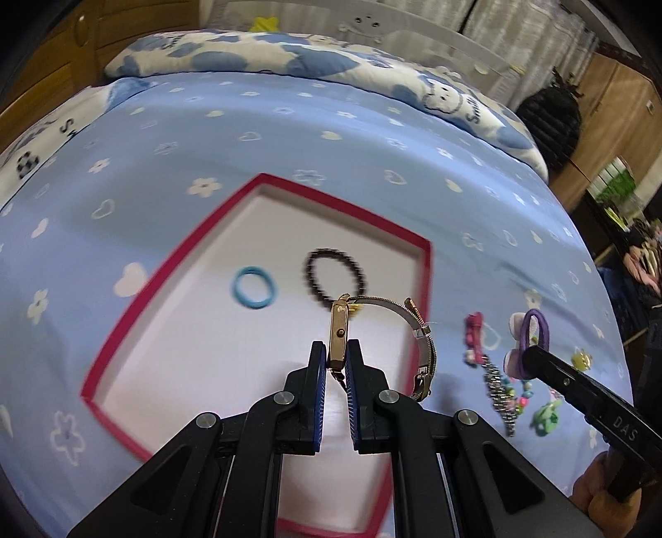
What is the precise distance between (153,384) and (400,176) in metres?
0.423

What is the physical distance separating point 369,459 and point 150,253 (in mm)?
265

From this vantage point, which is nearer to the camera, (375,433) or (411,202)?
(375,433)

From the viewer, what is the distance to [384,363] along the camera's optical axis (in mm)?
202

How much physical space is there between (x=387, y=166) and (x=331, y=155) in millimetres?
96

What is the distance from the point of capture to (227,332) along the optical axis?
18.3 centimetres

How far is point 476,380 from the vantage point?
21.1cm

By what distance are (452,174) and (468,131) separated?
0.554 metres

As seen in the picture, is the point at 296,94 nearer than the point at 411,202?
No

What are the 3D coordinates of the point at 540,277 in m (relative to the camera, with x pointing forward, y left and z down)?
(0.352, -0.373, -0.009)

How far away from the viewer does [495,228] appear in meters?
0.385

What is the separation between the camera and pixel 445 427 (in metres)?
0.067

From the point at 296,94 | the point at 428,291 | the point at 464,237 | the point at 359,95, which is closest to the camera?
the point at 428,291

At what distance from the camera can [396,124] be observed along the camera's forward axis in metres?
0.544

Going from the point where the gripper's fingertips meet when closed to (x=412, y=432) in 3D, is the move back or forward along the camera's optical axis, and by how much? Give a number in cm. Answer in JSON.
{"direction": "back", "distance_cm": 7.0}

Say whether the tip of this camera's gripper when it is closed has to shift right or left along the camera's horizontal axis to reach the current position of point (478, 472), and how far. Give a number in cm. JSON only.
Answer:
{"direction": "right", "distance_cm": 3.6}

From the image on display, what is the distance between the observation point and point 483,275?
303mm

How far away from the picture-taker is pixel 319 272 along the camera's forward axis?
0.240 metres

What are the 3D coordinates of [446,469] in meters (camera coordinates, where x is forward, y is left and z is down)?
(0.058, -0.034, 0.058)

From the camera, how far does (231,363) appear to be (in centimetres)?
17.0

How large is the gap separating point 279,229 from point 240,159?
153mm

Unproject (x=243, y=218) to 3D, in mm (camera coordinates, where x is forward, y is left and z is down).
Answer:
(256, 98, -70)

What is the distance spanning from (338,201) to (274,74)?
722 mm

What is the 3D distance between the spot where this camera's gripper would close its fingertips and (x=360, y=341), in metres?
0.083

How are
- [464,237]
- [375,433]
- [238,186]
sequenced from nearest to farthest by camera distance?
1. [375,433]
2. [238,186]
3. [464,237]

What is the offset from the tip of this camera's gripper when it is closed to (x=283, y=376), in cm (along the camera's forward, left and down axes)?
(4.5, 3.8, 3.3)

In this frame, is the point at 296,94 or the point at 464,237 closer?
the point at 464,237
